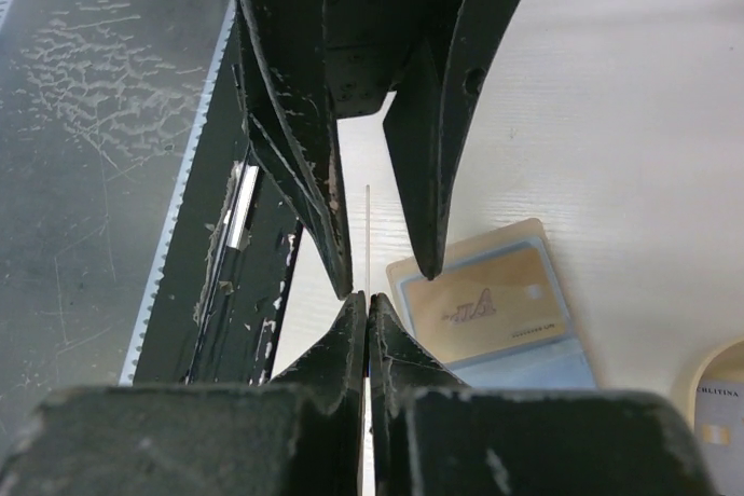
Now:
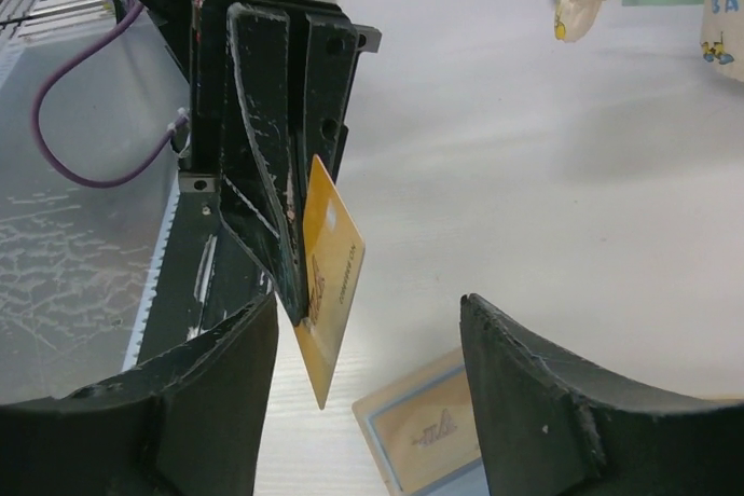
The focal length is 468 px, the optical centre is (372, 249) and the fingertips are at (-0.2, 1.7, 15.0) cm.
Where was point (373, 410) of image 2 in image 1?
[408, 276]
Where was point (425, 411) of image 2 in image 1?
[464, 286]
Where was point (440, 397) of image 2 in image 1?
[483, 275]
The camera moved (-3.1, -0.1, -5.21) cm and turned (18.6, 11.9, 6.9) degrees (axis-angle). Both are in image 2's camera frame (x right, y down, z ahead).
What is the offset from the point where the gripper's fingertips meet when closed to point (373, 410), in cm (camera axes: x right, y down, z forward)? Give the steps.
In image 1: (408, 276)
Lens distortion: small
Corrected for the turn = (408, 276) rotated by (-18.6, -11.9, -6.9) degrees = (322, 439)
Disparity in x = 322 - 373 = -51 px
Pixels from centre = 322 - 372 = -50 px
Depth = (focal length × move right - pixels from centre × move ahead) / disparity = (468 × (-3.1) - (-50) × (-5.21)) / (-51) = (-1450.8 - 260.5) / (-51) = -1711.3 / (-51) = 33.6 cm
Right of the camera = (x - centre x) × depth / focal length = (373 - 372) × 33.6 / 468 = 0.1 cm
Down from the camera = (y - centre y) × depth / focal length = (410 - 249) × 33.6 / 468 = 11.6 cm
From the fingertips = (right, down, depth) - fingertips = (0.1, 11.6, 33.6) - (-0.2, 1.7, 15.0) = (0.3, 9.9, 18.6) cm
Between the fingers? no
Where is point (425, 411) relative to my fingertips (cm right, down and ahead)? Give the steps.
In image 1: (464, 286)
Lens distortion: small
Corrected for the turn = (464, 286) rotated by (-18.6, -11.9, -6.9) degrees = (382, 440)
Disparity in x = 382 - 425 = -43 px
Pixels from centre = 382 - 372 = 10 px
Depth = (focal length × move right - pixels from centre × move ahead) / disparity = (468 × (-3.1) - 10 × (-5.21)) / (-43) = (-1450.8 - (-52.1)) / (-43) = -1398.7 / (-43) = 32.5 cm
Right of the camera = (x - centre x) × depth / focal length = (425 - 372) × 32.5 / 468 = 3.7 cm
Down from the camera = (y - centre y) × depth / focal length = (411 - 249) × 32.5 / 468 = 11.2 cm
From the fingertips = (right, down, depth) - fingertips = (3.7, 11.2, 32.5) - (-0.2, 1.7, 15.0) = (3.9, 9.5, 17.5) cm
Between the fingers? no
